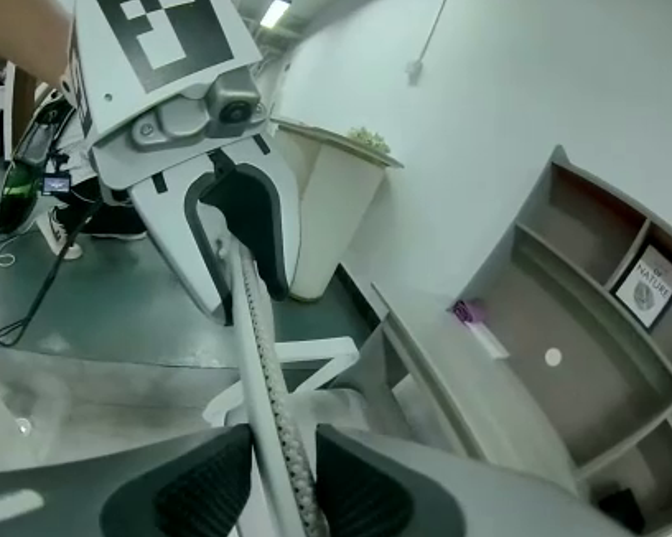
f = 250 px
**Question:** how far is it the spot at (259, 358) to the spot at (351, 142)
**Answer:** around 962 millimeters

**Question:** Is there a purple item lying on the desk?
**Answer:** Yes, a small purple item is lying on the desk.

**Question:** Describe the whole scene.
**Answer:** A white gripper with a black-and-white square marker reaches down toward a long, pale piece with a woven-looking edge, and dark gripper pads sit on either side of it in the foreground. Behind them is an indoor room with a green floor, pale walls, a tall white stand with greenery on top, and a grey desk with shelves. Someone's arm and shoes can be seen on the left.

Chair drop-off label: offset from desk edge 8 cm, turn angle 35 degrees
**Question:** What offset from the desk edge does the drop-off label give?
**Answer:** The label gives an offset of 8 cm from the desk edge.

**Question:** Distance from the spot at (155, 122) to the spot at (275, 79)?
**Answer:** around 5456 millimeters

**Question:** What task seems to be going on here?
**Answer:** Two grippers seem to be gripping or moving a long, pale piece with a woven-looking edge, possibly part of a chair.

